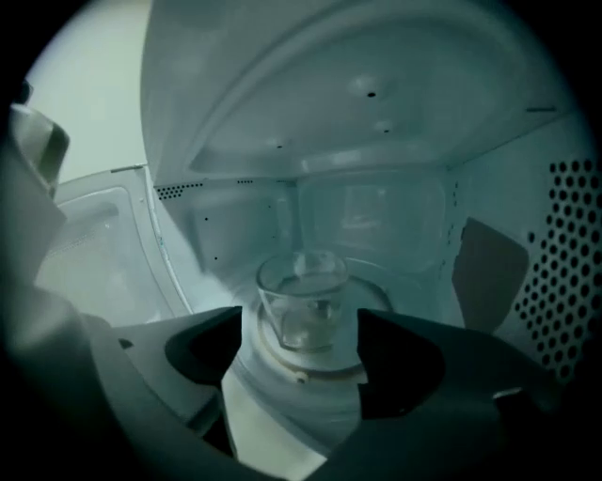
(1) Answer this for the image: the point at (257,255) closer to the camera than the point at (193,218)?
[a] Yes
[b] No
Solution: b
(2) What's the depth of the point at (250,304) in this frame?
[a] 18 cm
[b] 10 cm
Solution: a
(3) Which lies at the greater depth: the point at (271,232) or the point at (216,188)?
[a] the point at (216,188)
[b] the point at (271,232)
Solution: b
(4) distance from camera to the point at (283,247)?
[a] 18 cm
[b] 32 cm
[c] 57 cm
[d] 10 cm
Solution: b
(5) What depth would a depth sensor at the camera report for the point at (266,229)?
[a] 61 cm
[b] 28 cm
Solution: b
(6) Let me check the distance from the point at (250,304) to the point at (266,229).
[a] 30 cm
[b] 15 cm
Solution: b
